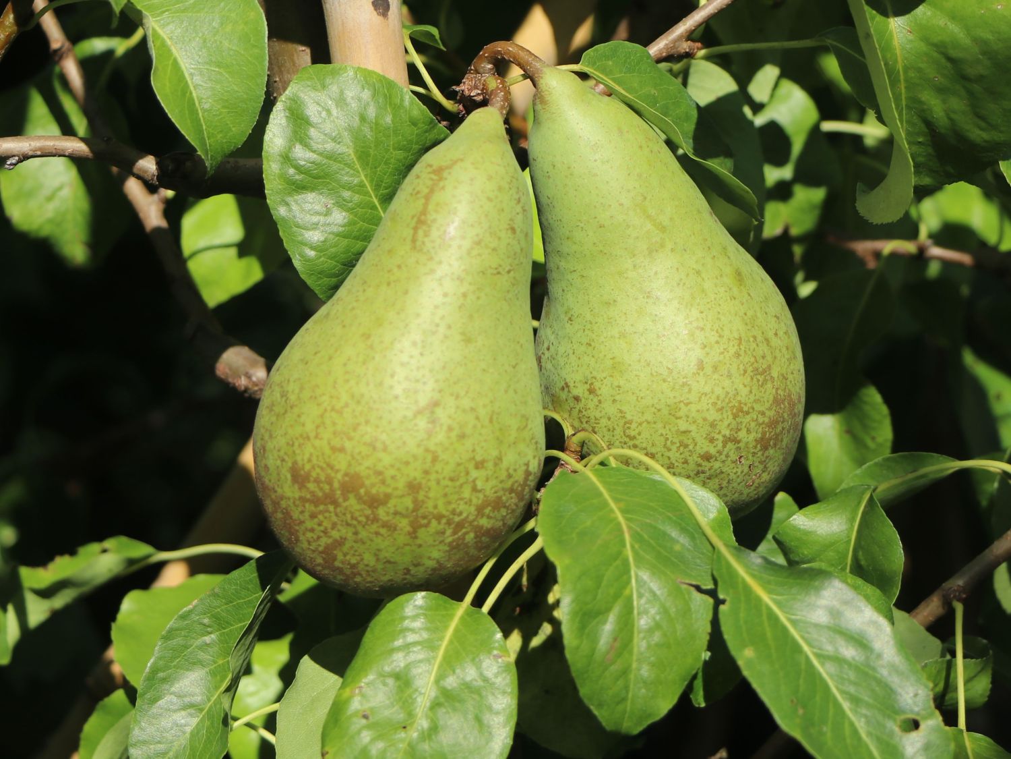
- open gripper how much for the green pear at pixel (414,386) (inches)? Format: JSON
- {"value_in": 2.3}
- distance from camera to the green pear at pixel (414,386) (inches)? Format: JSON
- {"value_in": 12.7}
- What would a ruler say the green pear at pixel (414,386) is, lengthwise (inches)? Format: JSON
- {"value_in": 4.4}
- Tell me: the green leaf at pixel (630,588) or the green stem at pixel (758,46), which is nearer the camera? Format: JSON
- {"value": "green leaf"}
